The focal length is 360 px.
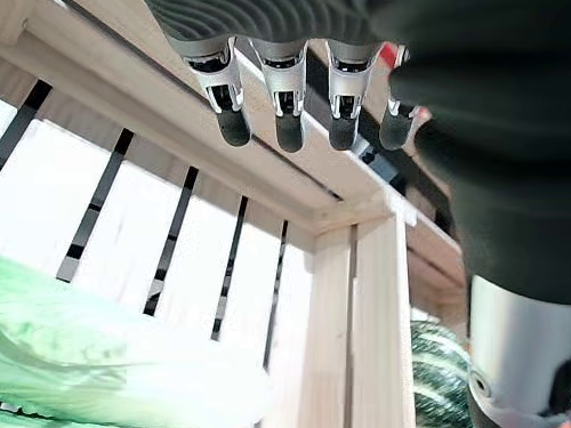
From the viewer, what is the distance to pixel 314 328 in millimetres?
467

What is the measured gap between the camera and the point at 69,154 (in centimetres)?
33.0

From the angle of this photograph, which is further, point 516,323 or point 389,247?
point 389,247

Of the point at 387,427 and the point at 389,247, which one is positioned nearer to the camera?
the point at 387,427

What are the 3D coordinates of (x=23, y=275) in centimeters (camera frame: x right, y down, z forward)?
(-15.7, 3.8, 23.1)

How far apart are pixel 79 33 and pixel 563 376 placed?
14.67 inches

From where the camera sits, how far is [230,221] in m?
0.428

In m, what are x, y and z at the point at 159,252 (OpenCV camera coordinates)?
(-0.122, 0.038, 0.358)

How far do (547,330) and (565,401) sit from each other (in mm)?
20

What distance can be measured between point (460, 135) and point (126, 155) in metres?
0.364

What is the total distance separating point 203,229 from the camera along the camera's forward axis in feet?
1.314

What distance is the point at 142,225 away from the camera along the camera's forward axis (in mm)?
355

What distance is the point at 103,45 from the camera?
31.8cm

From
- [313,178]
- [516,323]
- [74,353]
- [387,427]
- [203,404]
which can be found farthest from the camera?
[313,178]

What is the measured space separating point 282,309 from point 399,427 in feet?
0.591

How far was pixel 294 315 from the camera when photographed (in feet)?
1.494

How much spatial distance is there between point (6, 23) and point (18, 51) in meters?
0.028

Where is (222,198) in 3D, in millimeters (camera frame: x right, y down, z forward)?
(-75, -18, 430)

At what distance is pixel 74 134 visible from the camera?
1.115 feet

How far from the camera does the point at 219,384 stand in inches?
11.92

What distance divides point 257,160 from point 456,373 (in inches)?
12.69

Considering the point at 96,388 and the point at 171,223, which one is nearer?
the point at 96,388

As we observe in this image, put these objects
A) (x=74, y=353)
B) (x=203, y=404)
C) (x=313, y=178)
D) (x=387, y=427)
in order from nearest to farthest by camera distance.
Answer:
1. (x=74, y=353)
2. (x=203, y=404)
3. (x=387, y=427)
4. (x=313, y=178)
